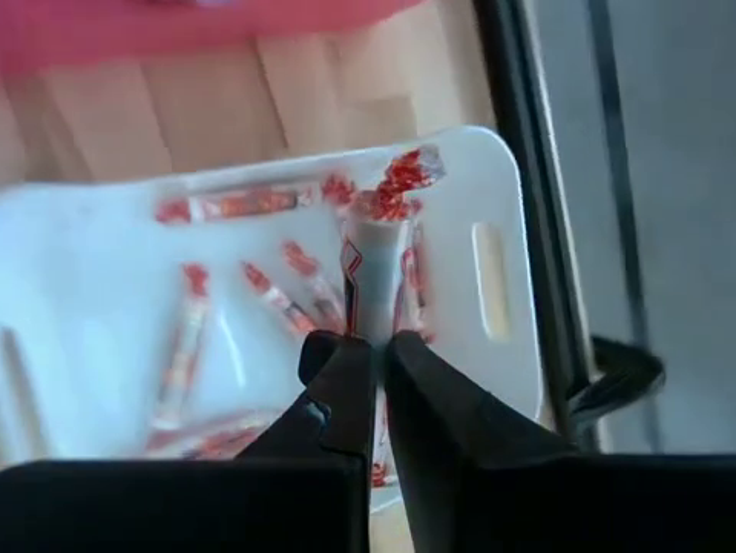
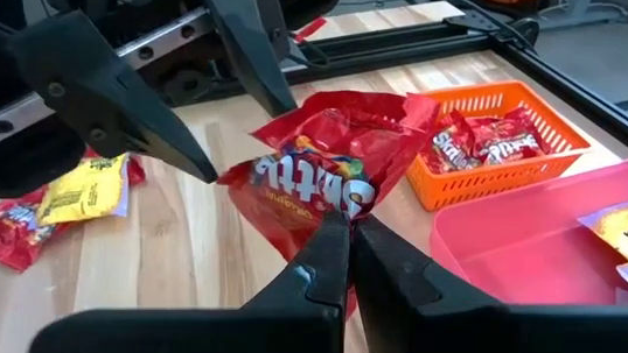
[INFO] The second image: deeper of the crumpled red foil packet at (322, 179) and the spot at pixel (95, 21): the spot at pixel (95, 21)
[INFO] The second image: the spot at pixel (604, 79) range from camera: 2026 millimetres
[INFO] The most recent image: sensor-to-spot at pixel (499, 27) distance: 543 millimetres
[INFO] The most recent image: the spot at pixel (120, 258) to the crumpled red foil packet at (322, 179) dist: 263 millimetres
